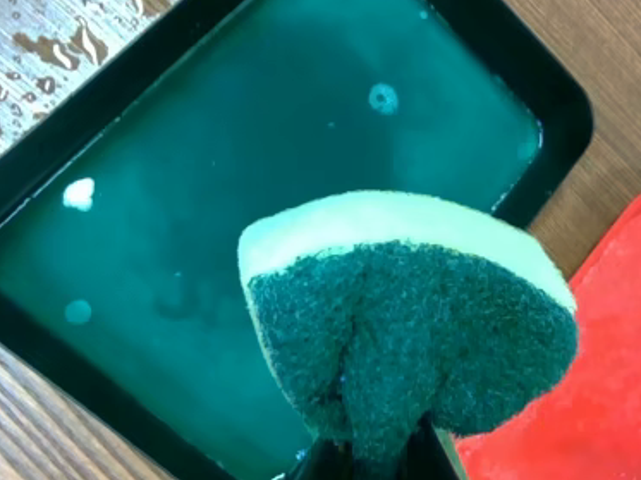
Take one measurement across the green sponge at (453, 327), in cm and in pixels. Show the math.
Real span ≈ 4.4 cm
Edges: (291, 404), (562, 277)
Span in pixels = √((562 - 291)² + (404 - 277)²) = 299 px
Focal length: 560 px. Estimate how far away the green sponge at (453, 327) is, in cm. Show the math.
Depth = focal length · real span / span in pixels = 560 · 4.4 / 299 = 8.2 cm
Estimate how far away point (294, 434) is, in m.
0.272
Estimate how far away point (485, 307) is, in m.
0.077
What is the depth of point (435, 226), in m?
0.077
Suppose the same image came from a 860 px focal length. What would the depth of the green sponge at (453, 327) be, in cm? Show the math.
Depth = focal length · real span / span in pixels = 860 · 4.4 / 299 = 12.7 cm
